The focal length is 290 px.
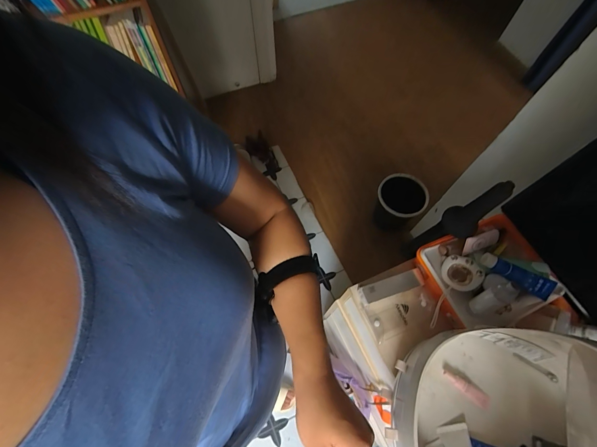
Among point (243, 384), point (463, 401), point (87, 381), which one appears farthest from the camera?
point (463, 401)

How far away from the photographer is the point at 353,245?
153.5cm

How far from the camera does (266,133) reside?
1.925m

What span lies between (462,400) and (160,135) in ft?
1.927

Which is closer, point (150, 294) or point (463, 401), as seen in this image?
point (150, 294)

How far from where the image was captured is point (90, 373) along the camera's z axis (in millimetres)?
155

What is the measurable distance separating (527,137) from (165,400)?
1059 mm

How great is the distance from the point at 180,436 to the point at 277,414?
1.169 metres

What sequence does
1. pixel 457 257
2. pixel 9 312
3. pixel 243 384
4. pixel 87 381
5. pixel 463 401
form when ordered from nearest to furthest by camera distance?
pixel 9 312
pixel 87 381
pixel 243 384
pixel 463 401
pixel 457 257

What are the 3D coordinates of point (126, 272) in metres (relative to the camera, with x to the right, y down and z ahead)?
(-0.105, 0.030, 0.176)

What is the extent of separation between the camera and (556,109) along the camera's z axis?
749mm

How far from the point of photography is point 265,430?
1162mm

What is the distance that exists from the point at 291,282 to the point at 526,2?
2631 mm

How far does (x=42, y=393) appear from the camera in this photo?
139 millimetres

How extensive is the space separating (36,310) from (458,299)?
0.669 metres

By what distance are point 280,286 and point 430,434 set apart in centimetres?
37.1

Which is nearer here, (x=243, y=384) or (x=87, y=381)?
(x=87, y=381)

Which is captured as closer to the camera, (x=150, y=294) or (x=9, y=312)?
(x=9, y=312)

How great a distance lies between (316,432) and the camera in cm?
26.9

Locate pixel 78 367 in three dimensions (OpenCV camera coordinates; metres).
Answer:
(-0.115, 0.075, 0.150)

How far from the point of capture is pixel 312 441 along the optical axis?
270mm

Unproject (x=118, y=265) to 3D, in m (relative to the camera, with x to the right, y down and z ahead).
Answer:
(-0.108, 0.025, 0.173)

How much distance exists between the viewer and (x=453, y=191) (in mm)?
1105
